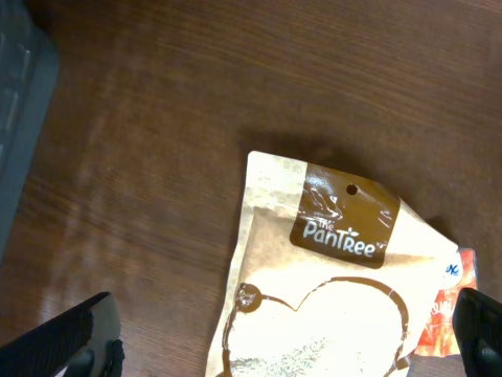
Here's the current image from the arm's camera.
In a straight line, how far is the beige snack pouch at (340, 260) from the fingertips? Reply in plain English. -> That's about 15.6 cm.
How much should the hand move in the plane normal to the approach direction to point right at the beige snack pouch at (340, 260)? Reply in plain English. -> You'd move 3.8 cm to the right and 8.1 cm down.
